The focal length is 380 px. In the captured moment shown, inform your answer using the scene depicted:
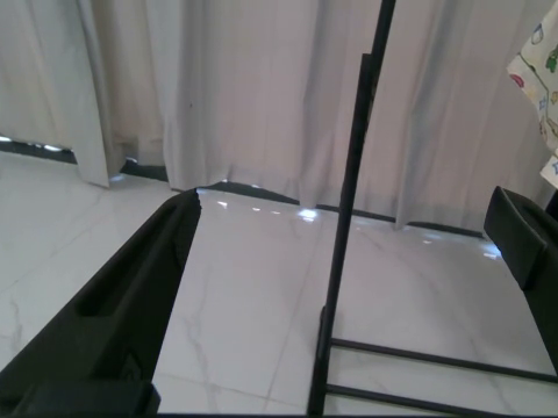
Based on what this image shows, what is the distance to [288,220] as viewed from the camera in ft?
5.126

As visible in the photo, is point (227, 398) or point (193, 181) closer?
point (227, 398)

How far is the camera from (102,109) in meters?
1.550

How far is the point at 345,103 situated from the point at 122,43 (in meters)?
0.883

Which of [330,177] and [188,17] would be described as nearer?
[188,17]

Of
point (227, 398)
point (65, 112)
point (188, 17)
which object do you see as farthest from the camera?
point (65, 112)

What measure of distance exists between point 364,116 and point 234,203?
109.7 centimetres

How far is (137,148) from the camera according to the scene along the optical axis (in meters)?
1.759

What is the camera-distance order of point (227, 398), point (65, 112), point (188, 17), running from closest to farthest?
point (227, 398) → point (188, 17) → point (65, 112)

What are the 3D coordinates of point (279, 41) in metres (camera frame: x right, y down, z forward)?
(0.006, -0.602, 1.357)

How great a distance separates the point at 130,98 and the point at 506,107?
1469mm

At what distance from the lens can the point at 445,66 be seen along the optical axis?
4.166ft

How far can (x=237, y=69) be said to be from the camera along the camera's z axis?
4.758 ft

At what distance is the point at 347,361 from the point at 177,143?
1.067 m

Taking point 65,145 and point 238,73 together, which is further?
point 65,145

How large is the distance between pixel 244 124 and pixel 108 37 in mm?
590

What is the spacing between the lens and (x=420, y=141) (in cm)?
140.9

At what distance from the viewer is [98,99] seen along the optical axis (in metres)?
1.527

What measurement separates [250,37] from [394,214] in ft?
2.952

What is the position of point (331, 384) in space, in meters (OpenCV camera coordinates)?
(0.130, 0.428, 0.901)

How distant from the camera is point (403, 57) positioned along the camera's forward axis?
128.8cm

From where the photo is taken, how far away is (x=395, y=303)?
3.842 ft

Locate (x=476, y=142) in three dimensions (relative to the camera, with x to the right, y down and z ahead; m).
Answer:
(0.758, -0.256, 1.379)
